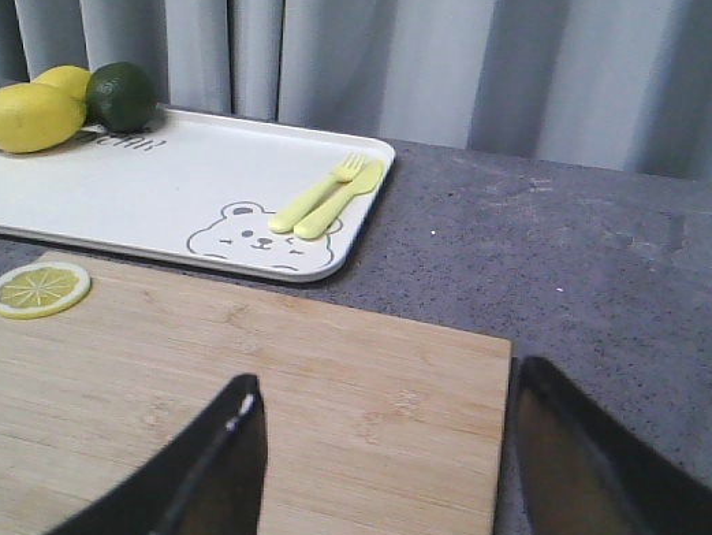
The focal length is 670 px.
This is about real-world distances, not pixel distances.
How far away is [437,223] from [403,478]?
11.43 inches

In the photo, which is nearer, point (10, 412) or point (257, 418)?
point (257, 418)

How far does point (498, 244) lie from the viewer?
1.818 ft

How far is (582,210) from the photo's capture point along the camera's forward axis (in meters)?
0.610

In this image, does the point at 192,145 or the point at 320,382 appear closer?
the point at 320,382

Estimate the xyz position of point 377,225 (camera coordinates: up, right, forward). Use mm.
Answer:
(36, 19, 572)

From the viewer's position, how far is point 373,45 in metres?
0.738

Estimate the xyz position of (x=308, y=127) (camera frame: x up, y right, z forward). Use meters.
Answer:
(0.158, -0.054, 0.759)

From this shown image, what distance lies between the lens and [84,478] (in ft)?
1.072

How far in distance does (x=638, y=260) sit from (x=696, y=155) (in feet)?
0.809

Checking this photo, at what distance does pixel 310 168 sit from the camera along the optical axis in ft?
2.141

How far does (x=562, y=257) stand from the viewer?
539mm

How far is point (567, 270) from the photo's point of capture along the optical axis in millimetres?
523

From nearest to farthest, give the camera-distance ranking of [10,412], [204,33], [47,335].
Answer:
[10,412] < [47,335] < [204,33]

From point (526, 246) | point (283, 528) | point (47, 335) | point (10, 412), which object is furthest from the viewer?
point (526, 246)

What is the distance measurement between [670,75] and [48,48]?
71.0cm

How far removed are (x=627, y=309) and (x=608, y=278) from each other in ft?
0.133

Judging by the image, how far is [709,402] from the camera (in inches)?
15.89

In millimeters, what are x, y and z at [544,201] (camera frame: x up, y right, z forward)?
(61, 177, 623)

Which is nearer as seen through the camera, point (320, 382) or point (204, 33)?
point (320, 382)

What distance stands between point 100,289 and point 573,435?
410 millimetres

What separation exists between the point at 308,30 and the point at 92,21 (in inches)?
10.02

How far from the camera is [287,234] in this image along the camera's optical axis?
0.545m
